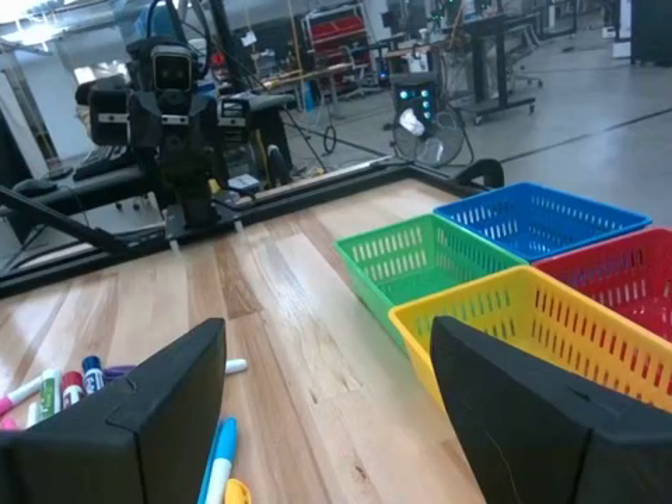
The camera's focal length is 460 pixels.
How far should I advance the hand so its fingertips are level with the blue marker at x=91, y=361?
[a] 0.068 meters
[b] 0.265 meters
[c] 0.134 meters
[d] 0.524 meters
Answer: [b] 0.265 meters
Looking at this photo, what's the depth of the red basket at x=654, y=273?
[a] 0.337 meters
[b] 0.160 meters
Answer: [a] 0.337 meters
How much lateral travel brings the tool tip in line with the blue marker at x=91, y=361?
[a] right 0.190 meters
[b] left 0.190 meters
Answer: [b] left 0.190 meters
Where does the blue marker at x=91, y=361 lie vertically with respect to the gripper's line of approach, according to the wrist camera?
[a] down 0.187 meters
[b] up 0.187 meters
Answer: [a] down 0.187 meters
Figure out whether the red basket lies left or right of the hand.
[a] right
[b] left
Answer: [a] right
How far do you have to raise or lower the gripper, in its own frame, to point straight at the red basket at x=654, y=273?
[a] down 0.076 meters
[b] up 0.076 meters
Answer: [a] down 0.076 meters
